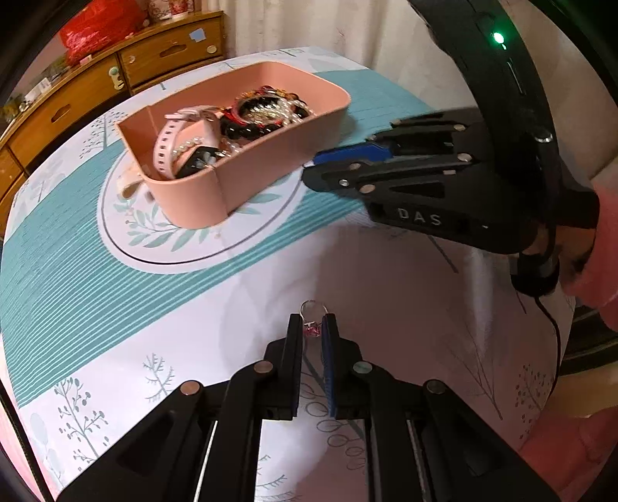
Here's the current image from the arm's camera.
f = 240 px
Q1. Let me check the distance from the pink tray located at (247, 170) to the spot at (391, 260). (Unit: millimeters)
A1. about 112 millimeters

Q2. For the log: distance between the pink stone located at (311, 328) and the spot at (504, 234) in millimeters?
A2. about 108 millimeters

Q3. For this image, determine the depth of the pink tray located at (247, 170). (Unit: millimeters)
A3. about 136 millimeters

